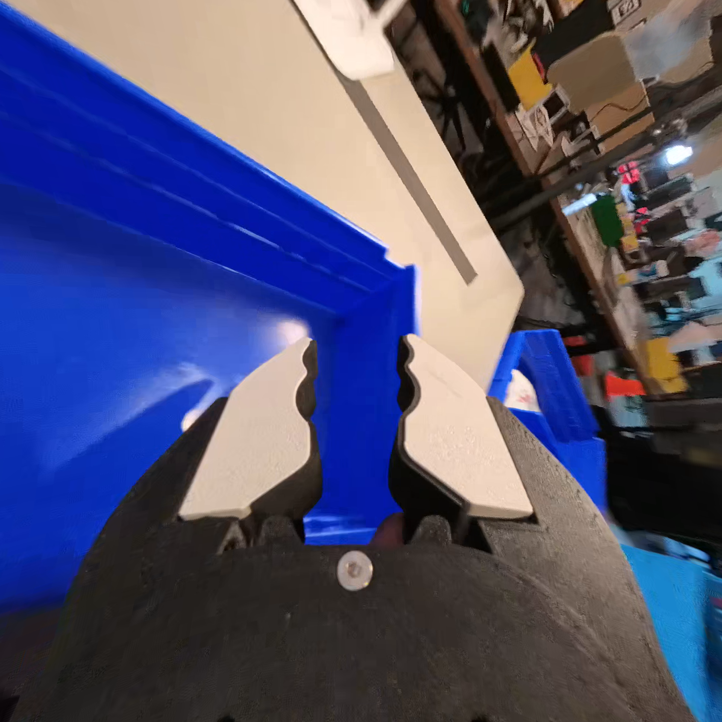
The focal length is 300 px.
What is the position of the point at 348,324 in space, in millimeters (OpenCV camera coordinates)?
(-13, -37, 307)

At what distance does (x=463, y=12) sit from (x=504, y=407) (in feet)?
6.024

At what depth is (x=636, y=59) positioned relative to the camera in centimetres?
116.7

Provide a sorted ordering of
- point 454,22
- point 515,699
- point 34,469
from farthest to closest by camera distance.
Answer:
point 454,22 > point 34,469 > point 515,699

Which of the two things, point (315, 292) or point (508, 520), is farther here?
point (315, 292)

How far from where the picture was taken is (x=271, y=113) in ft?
1.050

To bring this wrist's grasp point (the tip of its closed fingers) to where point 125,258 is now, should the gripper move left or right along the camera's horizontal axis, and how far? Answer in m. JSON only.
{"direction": "left", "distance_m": 0.165}

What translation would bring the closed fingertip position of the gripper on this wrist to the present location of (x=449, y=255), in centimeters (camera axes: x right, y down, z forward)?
(14.4, -16.2, 34.3)

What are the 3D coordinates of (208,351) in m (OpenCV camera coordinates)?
(-0.119, -0.008, 0.235)

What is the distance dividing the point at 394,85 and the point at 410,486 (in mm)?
621

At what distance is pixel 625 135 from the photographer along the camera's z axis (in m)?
1.496

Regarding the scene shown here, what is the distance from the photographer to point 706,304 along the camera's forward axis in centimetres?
478.2

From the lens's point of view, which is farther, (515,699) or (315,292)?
(315,292)

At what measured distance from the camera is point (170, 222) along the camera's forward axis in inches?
8.37

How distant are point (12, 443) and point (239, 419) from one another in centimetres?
17.7

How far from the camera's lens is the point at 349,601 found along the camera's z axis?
0.046m

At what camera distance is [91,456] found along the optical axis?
0.183m

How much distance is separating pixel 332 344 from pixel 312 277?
0.071m

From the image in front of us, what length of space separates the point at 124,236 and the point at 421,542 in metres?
0.269

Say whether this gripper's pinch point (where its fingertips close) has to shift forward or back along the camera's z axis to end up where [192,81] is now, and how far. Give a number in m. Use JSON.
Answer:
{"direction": "forward", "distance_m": 0.128}

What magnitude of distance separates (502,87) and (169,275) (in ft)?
5.523

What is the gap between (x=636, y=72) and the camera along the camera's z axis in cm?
121.5

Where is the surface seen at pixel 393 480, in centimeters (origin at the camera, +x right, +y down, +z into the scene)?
(0.9, 3.1, 8.0)

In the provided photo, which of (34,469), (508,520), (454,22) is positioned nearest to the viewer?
(508,520)

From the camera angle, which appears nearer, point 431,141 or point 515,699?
point 515,699

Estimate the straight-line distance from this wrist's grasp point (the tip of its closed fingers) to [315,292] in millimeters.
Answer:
160

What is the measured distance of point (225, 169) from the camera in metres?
0.177
